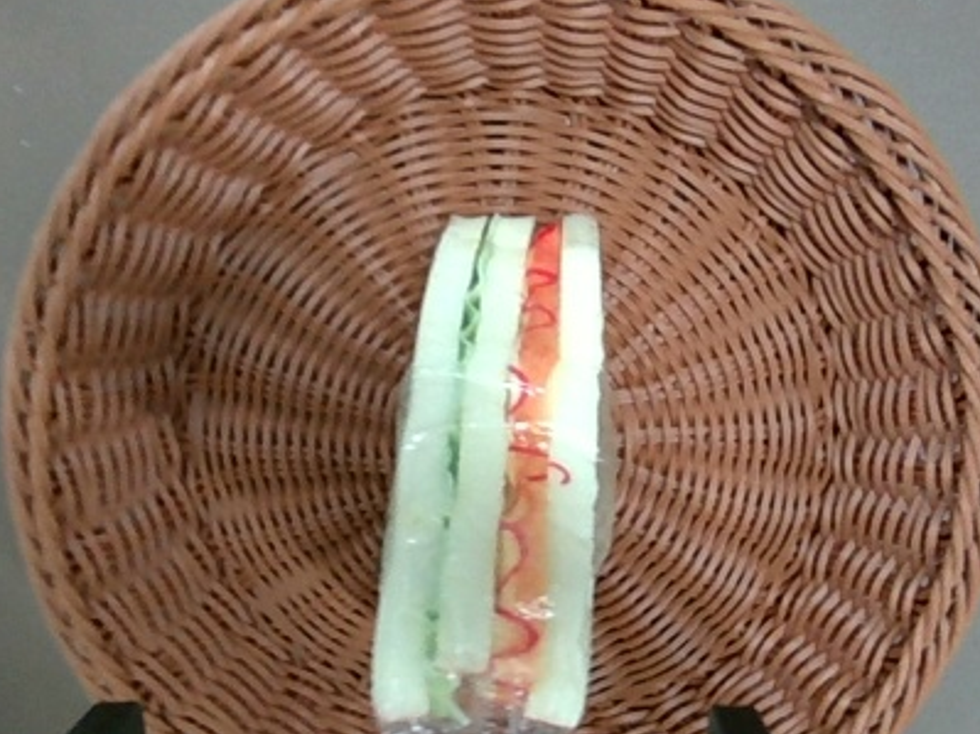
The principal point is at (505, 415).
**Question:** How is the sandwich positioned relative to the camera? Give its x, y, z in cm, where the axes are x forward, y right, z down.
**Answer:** (23.1, -0.3, 2.1)

